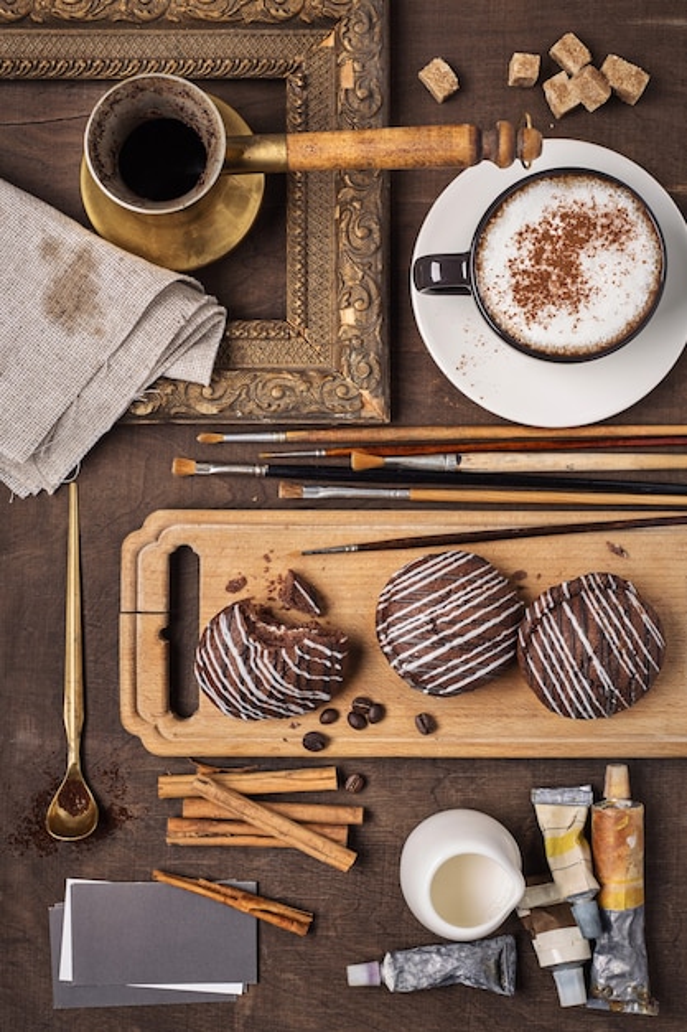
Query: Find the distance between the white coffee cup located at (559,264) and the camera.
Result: 76.0 cm
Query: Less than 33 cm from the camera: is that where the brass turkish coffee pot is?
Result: no
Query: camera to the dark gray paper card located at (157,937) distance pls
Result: 82.6 cm
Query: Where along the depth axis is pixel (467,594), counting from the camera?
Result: 78.8 cm
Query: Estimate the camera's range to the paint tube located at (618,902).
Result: 80.4 cm
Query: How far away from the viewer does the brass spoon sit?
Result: 82.4 cm
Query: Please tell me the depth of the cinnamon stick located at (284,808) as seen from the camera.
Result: 82.3 cm
